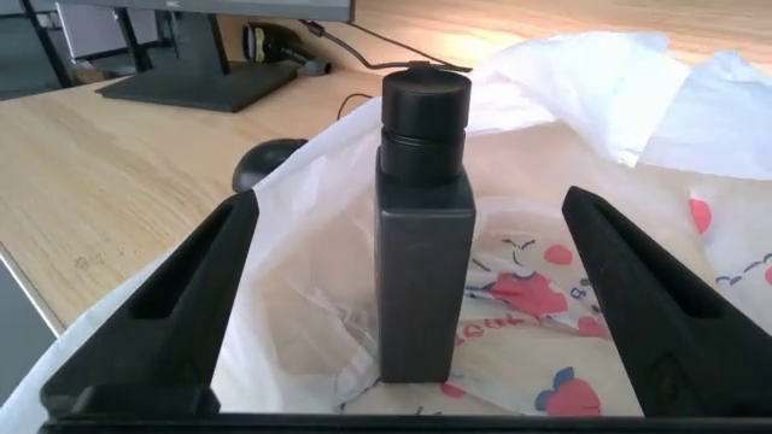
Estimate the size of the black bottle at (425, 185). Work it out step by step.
True span ~ 13.6 cm
Opposite edges: (423, 382), (427, 67)
Apparent span = sqrt((427 - 423)**2 + (382 - 67)**2) = 315 px
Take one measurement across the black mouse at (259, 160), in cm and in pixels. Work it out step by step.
True span ~ 5.9 cm
Opposite edges: (231, 184), (287, 139)
Apparent span = sqrt((287 - 231)**2 + (184 - 139)**2) = 72 px
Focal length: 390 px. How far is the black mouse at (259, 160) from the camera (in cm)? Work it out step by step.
Distance from the camera = focal length * true span / apparent span = 390 * 5.9 / 72 = 32.0 cm
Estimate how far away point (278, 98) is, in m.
0.516
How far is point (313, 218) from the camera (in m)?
0.192
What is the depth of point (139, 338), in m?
0.069
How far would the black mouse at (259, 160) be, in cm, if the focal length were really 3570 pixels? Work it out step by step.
Distance from the camera = focal length * true span / apparent span = 3570 * 5.9 / 72 = 292.5 cm
